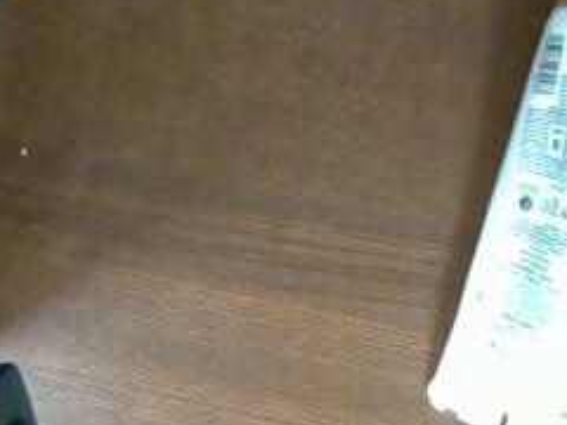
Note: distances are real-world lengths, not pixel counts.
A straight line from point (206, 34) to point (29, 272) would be 14 centimeters long.
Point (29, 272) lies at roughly 38 centimeters from the camera.
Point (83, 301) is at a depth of 38 centimeters.
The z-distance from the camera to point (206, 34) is 36 centimeters.
